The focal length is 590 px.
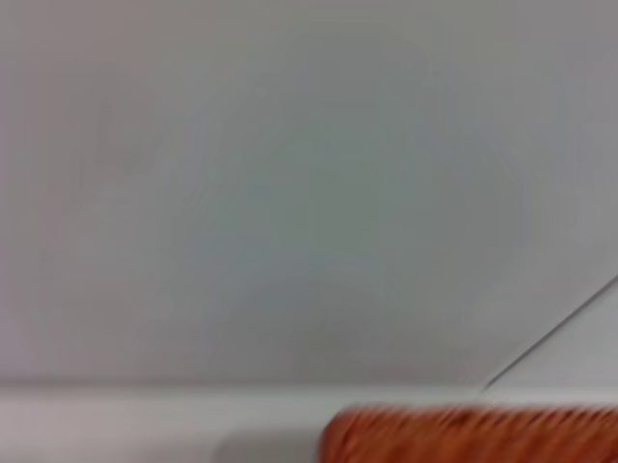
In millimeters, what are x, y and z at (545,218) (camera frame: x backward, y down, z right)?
(-325, -9, 133)

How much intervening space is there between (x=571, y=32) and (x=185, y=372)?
10.20 inches

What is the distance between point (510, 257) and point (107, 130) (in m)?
0.239

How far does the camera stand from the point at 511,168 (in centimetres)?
28.5

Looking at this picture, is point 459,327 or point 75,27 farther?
point 459,327

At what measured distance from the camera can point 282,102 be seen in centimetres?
21.7

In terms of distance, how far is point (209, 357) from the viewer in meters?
0.336

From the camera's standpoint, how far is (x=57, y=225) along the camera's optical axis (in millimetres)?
231

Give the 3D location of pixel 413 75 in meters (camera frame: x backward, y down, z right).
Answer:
(-0.226, -0.061, 0.042)

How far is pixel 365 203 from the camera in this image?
0.894ft

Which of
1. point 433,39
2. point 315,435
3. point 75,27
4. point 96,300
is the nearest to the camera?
point 75,27

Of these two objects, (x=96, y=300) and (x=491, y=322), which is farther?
(x=491, y=322)

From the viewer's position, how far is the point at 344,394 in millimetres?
421

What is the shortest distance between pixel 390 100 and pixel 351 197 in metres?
0.051

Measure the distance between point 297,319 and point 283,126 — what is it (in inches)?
5.51

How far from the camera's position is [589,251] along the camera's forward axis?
366 millimetres

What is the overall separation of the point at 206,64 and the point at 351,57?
0.052m

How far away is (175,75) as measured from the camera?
197mm

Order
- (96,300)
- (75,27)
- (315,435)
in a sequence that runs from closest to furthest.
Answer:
(75,27) < (96,300) < (315,435)

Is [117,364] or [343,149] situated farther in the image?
[117,364]

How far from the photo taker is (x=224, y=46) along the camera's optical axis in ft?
0.639

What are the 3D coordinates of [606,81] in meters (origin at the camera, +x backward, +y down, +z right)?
(-0.259, -0.067, 0.132)

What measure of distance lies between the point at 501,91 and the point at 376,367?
0.224m
